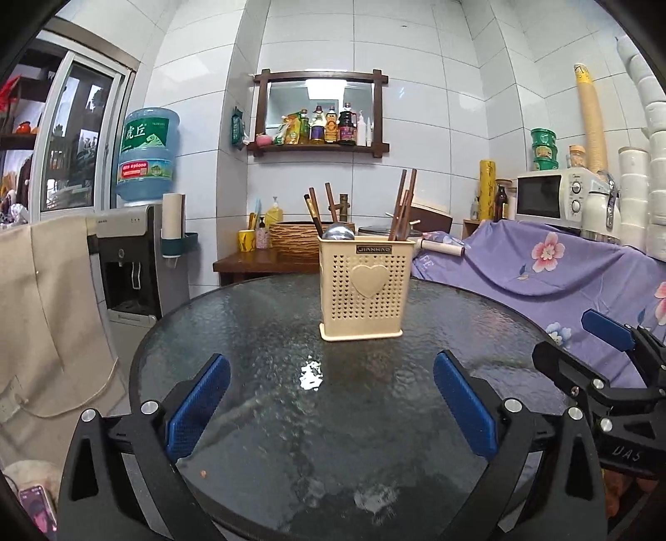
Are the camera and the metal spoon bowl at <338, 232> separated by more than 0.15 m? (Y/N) Y
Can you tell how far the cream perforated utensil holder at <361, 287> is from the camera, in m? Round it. 0.37 m
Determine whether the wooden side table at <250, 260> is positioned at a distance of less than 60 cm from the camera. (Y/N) N
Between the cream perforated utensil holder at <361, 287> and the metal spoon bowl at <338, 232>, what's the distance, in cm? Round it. 9 cm
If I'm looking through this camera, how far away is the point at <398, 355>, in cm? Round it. 36 cm
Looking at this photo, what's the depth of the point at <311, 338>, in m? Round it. 0.40 m
